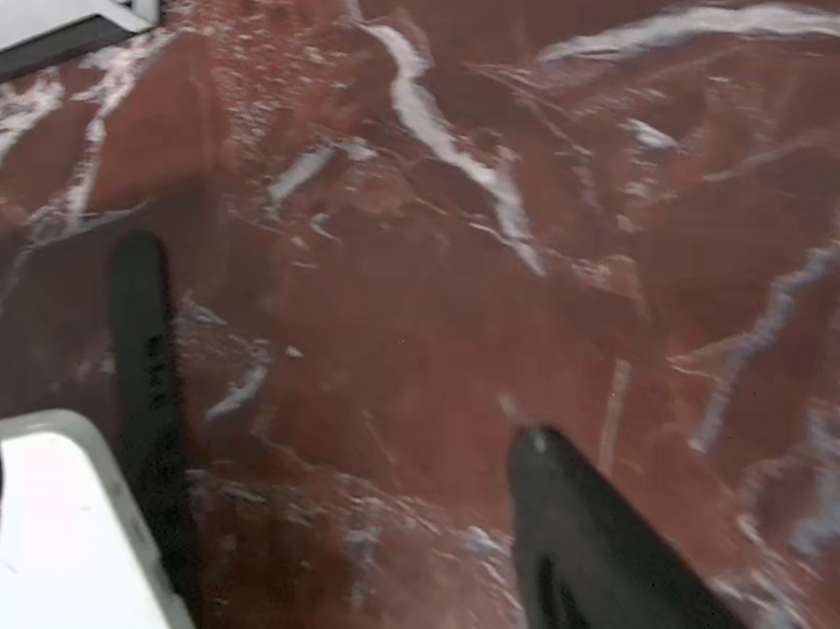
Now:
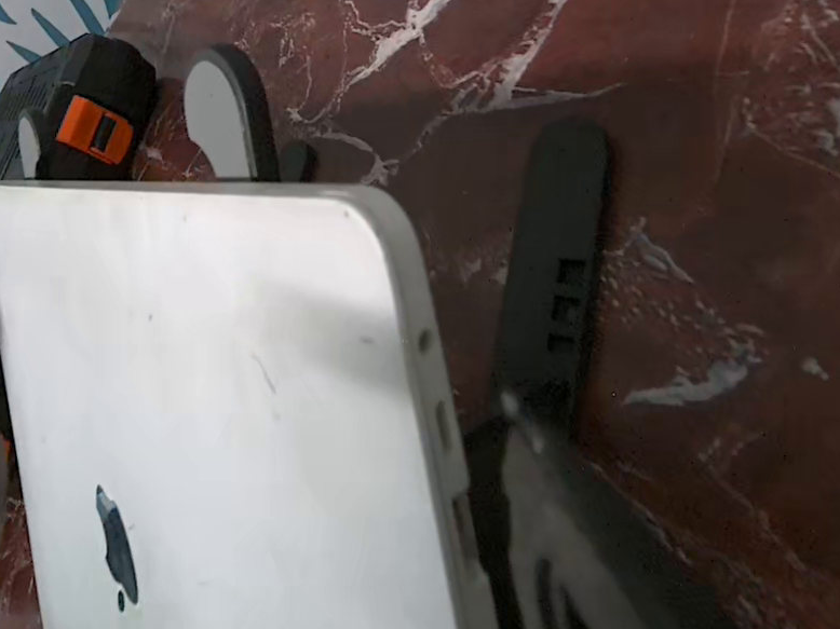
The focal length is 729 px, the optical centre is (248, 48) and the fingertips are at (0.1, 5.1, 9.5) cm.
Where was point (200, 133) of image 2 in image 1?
out of view
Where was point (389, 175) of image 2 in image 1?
out of view
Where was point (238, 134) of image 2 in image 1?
out of view
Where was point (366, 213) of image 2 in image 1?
[67, 433]
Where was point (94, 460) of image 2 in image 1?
out of view
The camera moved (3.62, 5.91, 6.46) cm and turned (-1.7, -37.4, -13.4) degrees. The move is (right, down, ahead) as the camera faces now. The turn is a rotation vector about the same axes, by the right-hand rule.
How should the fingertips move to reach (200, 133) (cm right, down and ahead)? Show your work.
Same point in image 1: out of view, so can't triangulate
Depth by eye ~ 17.9 cm
Right of the camera ~ -1.2 cm
Down from the camera ~ 1.9 cm
Offset = (right, down, depth) - fingertips = (-1.2, 1.9, 17.9) - (0.1, 5.1, 9.5) = (-1.3, -3.2, 8.4) cm
Would closing now pinch that exact spot? no
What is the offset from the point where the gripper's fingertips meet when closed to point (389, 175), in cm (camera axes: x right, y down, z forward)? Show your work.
Same point in image 1: out of view, so can't triangulate
Depth by eye ~ 32.3 cm
Right of the camera ~ 6.3 cm
Down from the camera ~ 5.3 cm
Offset = (right, down, depth) - fingertips = (6.3, 5.3, 32.3) - (0.1, 5.1, 9.5) = (6.2, 0.2, 22.8) cm
Would closing now pinch that exact spot? no
